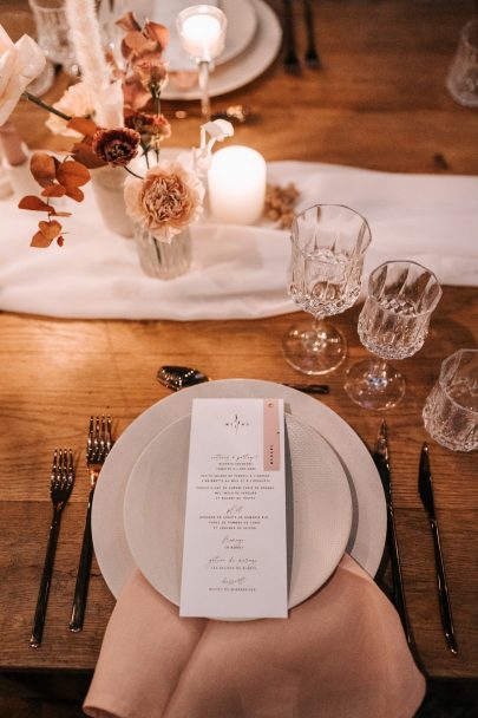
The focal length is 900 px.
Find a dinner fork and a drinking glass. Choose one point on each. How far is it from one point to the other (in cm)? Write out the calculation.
Dinner fork: at (93, 465), depth: about 90.1 cm
Drinking glass: at (323, 282), depth: about 93.6 cm
Offset across the image: about 30.0 cm
Depth offset = 93.6 - 90.1 = 3.5 cm
Total distance = sqrt(offset across the image^2 + depth offset^2) = sqrt(30.0^2 + 3.5^2) = 30.2 cm
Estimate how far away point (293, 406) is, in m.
0.92
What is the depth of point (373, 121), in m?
1.18
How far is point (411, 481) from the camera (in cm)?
89.8
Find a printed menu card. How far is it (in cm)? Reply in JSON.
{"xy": [236, 511], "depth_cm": 84.4}
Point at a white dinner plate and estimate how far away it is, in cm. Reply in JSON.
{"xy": [182, 405], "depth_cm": 92.0}
